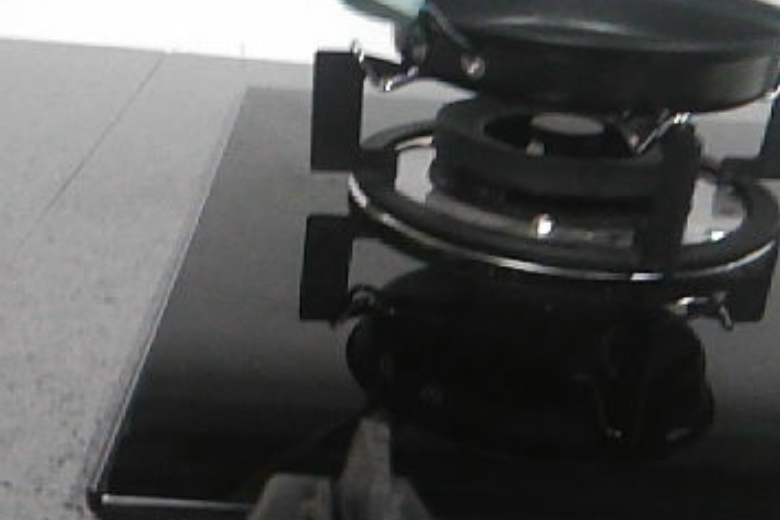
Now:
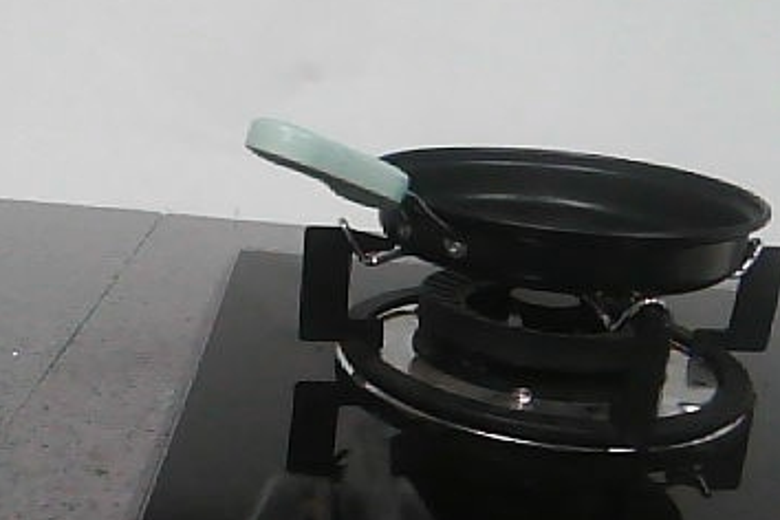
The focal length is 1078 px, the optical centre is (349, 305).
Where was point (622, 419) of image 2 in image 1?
[646, 246]
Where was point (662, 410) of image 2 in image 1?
[687, 238]
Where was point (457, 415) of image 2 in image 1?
[475, 243]
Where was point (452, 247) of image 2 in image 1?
[471, 67]
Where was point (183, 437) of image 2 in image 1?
[193, 266]
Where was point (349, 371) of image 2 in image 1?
[362, 202]
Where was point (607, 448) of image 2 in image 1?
[629, 274]
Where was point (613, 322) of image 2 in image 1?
[640, 143]
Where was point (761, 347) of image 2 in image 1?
out of view
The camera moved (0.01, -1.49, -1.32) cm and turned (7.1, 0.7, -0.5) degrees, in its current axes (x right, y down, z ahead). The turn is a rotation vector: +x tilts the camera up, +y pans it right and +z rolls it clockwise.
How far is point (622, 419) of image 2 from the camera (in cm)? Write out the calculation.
Same point in image 1: (646, 246)
Lens distortion: small
Without the rotation = (646, 246) rotated by (-7.1, -0.7, 0.5) degrees = (632, 382)
Disparity in y = 382 - 419 = -37 px
Pixels from centre = 382 - 305 = 77 px
Depth = (focal length * move down - pixels from centre * move ahead) / disparity = (1078 * (-1.49) - 77 * (-1.32)) / (-37) = (-1606.22 - (-101.64)) / (-37) = -1504.58 / (-37) = 40.7 cm
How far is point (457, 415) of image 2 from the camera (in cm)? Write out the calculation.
Same point in image 1: (475, 243)
Lens distortion: small
Without the rotation = (475, 243) rotated by (-7.1, -0.7, 0.5) degrees = (462, 378)
Disparity in y = 378 - 415 = -37 px
Pixels from centre = 378 - 305 = 73 px
Depth = (focal length * move down - pixels from centre * move ahead) / disparity = (1078 * (-1.49) - 73 * (-1.32)) / (-37) = (-1606.22 - (-96.36)) / (-37) = -1509.86 / (-37) = 40.8 cm
